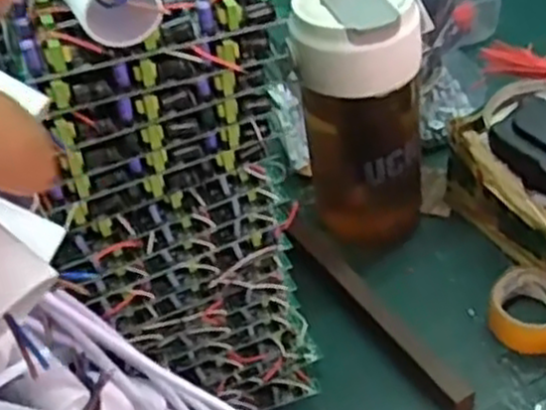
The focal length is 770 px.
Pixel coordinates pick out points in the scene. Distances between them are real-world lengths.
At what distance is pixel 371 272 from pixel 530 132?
0.147 m

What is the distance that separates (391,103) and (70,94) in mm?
245

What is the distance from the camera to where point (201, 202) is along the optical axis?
374 mm

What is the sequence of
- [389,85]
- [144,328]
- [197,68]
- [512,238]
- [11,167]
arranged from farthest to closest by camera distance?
[512,238]
[389,85]
[144,328]
[197,68]
[11,167]

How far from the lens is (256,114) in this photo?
13.82 inches

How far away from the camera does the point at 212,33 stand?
0.322 meters

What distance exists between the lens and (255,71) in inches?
13.26

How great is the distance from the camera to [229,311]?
42.6 cm

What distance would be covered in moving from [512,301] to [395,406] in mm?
120

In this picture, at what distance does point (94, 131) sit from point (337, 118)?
22.3 cm

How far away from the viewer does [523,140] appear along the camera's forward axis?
49.8 cm

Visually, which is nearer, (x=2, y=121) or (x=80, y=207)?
(x=2, y=121)

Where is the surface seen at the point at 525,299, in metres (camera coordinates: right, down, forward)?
(0.173, 0.065, 0.519)

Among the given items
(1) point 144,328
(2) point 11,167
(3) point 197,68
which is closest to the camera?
(2) point 11,167

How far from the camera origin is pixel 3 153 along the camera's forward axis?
0.505ft

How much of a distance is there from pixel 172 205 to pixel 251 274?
6.9 cm

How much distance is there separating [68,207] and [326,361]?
0.217 m

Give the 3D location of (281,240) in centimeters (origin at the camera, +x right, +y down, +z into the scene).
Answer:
(0.5, 1.9, 41.8)

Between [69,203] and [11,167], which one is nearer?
[11,167]

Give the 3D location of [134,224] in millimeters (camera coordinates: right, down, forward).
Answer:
(-65, 9, 371)

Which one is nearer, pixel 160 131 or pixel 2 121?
pixel 2 121

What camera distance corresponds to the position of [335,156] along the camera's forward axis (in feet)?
1.745

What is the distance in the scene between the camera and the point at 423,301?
0.520 metres
